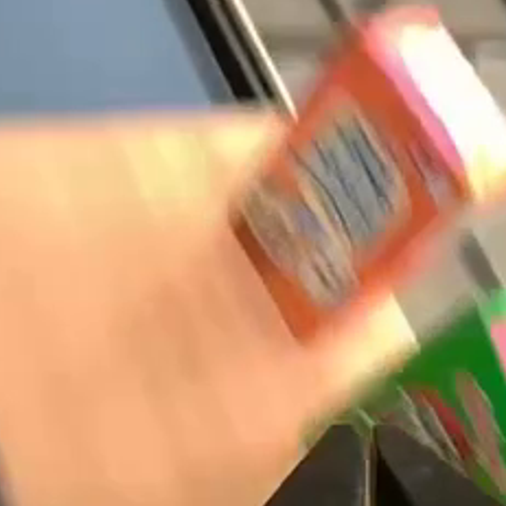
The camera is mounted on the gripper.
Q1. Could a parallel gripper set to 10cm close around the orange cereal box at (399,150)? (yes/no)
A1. yes

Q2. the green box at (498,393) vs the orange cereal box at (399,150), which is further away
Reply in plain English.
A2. Depth comparison of the green box at (498,393) and the orange cereal box at (399,150): the farther is the orange cereal box.

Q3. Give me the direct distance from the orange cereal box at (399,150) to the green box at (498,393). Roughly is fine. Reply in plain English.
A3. From the orange cereal box at (399,150) to the green box at (498,393) it is 9cm.

